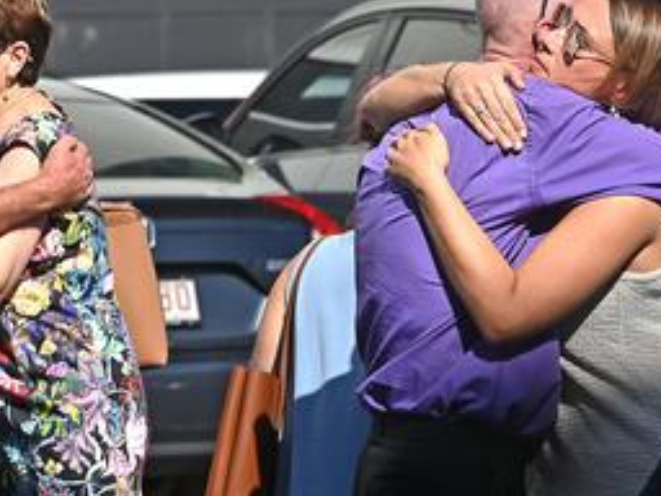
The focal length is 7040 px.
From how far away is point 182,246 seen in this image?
21028 millimetres

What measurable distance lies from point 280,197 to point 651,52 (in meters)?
10.7

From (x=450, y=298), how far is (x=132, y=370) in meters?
2.31

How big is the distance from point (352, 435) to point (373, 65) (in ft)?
43.0

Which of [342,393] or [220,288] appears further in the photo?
[220,288]

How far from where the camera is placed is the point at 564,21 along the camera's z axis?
441 inches

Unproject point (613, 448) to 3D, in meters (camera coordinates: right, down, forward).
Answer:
(0.46, 0.32, 11.41)

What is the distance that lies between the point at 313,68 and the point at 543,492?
14.4 metres

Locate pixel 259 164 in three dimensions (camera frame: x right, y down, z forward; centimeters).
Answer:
(-25, -29, 2450)

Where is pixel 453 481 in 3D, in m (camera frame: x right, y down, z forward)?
(0.19, 0.36, 10.91)

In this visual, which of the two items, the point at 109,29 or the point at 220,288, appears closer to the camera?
the point at 220,288

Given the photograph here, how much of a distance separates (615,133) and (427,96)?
745 mm

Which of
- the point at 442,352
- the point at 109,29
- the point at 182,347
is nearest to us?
the point at 442,352

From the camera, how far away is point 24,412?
506 inches

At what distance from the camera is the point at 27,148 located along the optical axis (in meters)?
12.8

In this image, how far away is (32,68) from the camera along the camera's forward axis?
13.0 meters

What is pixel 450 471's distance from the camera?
10.9 metres

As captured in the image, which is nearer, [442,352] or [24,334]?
[442,352]

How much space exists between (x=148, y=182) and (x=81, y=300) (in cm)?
889

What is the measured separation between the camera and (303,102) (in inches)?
1018

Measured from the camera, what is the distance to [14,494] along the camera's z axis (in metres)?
13.0

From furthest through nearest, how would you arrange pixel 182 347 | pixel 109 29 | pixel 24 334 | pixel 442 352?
pixel 109 29 → pixel 182 347 → pixel 24 334 → pixel 442 352

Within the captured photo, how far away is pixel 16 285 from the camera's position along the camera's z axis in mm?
12810
